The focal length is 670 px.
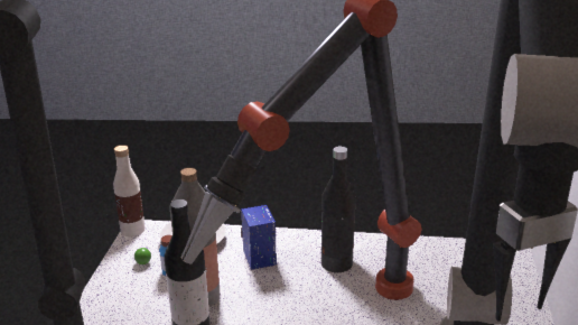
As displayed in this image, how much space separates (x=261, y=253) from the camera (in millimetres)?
1546

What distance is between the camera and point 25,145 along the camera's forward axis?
106.0 centimetres

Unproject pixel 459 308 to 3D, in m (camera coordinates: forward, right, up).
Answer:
(1.227, 0.320, -0.274)

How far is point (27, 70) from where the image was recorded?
1.01 meters

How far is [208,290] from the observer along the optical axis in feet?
4.68

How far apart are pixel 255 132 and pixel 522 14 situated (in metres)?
0.48

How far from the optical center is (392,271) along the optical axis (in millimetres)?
1437

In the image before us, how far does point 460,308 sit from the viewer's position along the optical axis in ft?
4.03

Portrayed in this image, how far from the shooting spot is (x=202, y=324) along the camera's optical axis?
134.5 cm

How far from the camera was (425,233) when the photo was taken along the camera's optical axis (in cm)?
291.3

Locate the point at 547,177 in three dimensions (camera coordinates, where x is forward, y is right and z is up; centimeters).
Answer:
(74.2, 29.3, -1.7)

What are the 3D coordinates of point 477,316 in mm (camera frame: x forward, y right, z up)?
(1231, 355, -290)

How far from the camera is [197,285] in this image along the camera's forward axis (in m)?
1.30
